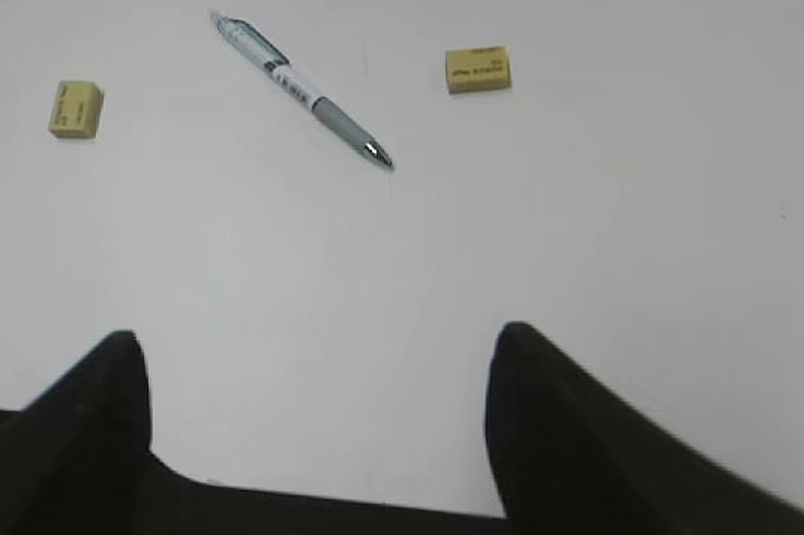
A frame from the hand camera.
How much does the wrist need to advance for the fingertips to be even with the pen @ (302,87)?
That'd be 303 millimetres.

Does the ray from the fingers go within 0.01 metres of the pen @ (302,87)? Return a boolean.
False

